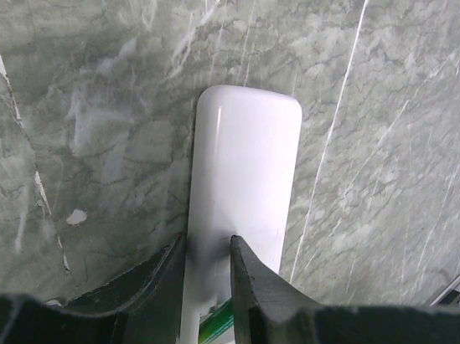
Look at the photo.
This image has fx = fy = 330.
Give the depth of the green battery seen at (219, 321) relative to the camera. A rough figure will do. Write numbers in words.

sixteen centimetres

